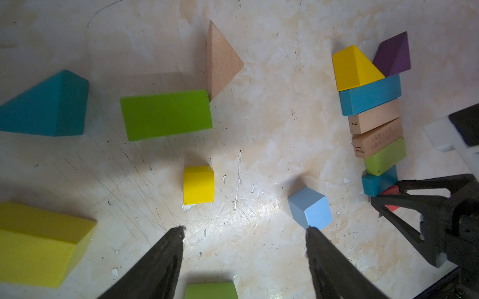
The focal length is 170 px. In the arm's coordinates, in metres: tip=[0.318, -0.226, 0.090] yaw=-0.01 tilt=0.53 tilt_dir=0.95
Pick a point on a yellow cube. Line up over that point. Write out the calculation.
Yellow cube: pixel (198, 185)
Going straight down, the gripper lands at: (216, 193)
Error right in the image ≈ -0.019 m
Error up in the image ≈ 0.016 m
Image right, in the arm's axes = (cos(yaw), sin(yaw)) = (cos(-0.01), sin(-0.01)) = (1.000, -0.010)
Image up, in the arm's axes = (-sin(yaw), cos(yaw)) = (0.010, 1.000)
Move = error right · image right + error up · image up = -0.019 · (1.000, -0.010) + 0.016 · (0.010, 1.000) = (-0.019, 0.016) m
Goal = tip + move = (0.318, -0.226) + (-0.019, 0.016) = (0.299, -0.210) m
Distance to move = √((-0.019)² + 0.016²) = 0.025 m
Lined up to begin with (within 0.02 m)? 0.025 ≥ 0.02, so no
